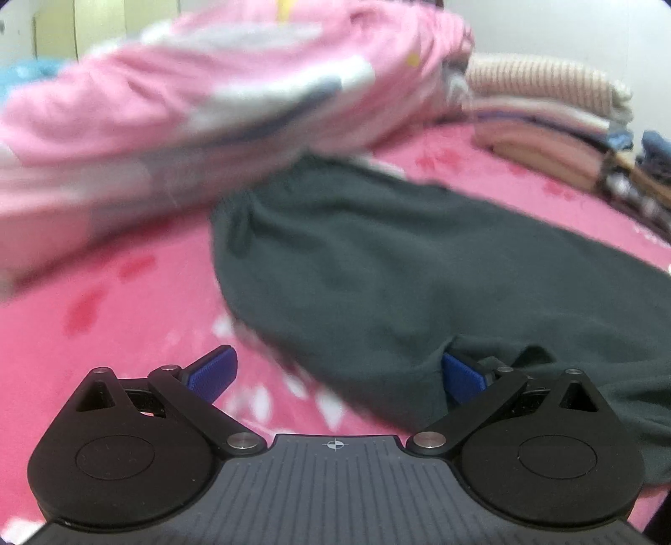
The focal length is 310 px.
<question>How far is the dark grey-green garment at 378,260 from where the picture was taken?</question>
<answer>Roughly 22.1 centimeters</answer>
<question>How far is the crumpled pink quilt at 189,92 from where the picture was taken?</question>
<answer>Roughly 26.4 centimeters</answer>
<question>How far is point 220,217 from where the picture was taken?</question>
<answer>Roughly 27.5 centimeters</answer>
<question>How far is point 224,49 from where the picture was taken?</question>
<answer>Roughly 33.9 centimeters</answer>
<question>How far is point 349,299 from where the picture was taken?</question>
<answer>Roughly 19.5 centimeters</answer>
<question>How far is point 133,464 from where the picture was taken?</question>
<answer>Roughly 4.3 centimeters</answer>
